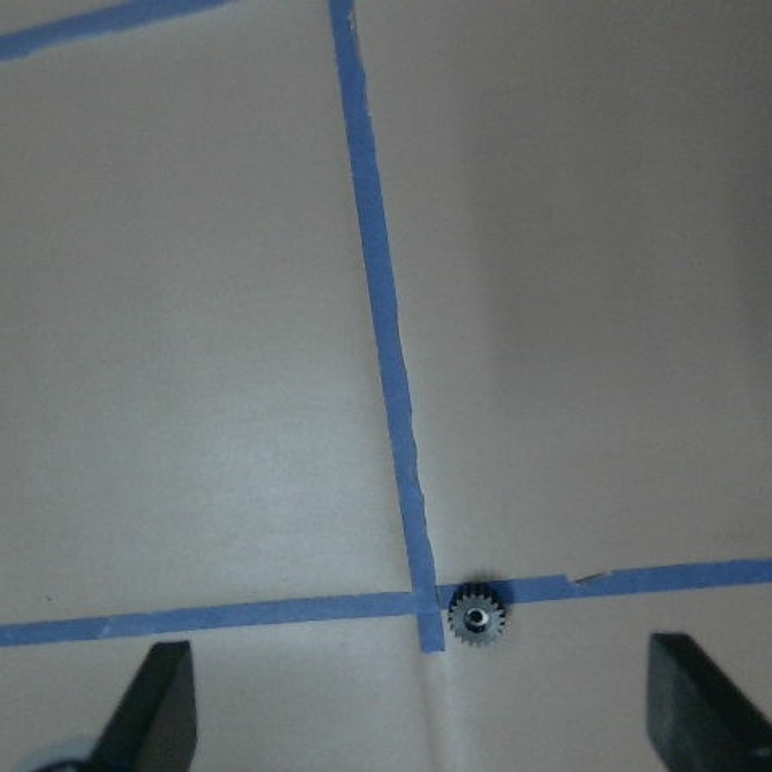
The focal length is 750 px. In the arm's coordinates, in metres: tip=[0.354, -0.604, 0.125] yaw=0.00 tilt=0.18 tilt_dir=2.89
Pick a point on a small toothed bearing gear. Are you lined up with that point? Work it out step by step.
Small toothed bearing gear: at (476, 615)
Going straight down, the gripper lands at: (450, 510)
Error right in the image ≈ 0.009 m
Error up in the image ≈ -0.040 m
Image right, in the arm's axes = (cos(yaw), sin(yaw)) = (cos(0.00), sin(0.00)) = (1.000, 0.000)
Image up, in the arm's axes = (-sin(yaw), cos(yaw)) = (0.000, 1.000)
Move = error right · image right + error up · image up = 0.009 · (1.000, 0.000) + (-0.040) · (0.000, 1.000) = (0.009, -0.040) m
Target = tip + move = (0.354, -0.604) + (0.009, -0.040) = (0.363, -0.644) m
Length of the move = √(0.009² + (-0.040)²) = 0.041 m
Lined up (within 0.02 m)? 0.041 ≥ 0.02, so no
